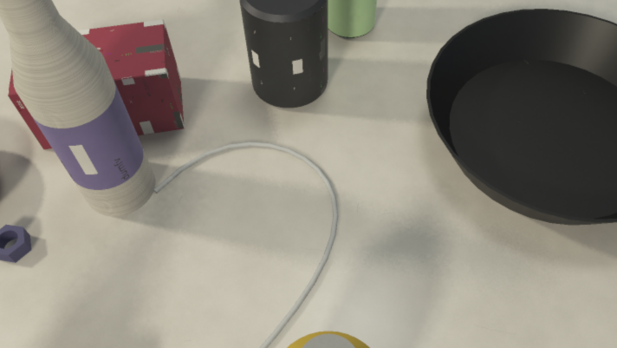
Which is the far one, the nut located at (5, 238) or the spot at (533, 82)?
the spot at (533, 82)

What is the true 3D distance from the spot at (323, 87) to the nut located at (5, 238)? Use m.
0.303 meters

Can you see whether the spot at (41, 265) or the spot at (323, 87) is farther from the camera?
the spot at (323, 87)

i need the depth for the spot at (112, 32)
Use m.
0.512 meters

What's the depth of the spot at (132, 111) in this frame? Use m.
0.512 meters

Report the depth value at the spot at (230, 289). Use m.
0.448 meters

